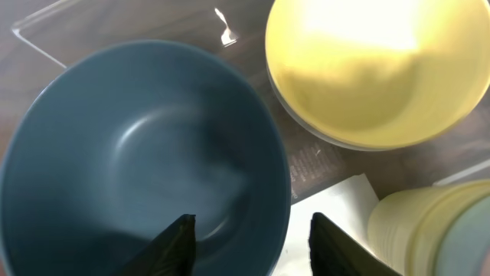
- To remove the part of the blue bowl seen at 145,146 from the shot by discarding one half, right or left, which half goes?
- left
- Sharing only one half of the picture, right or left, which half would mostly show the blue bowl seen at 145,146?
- left
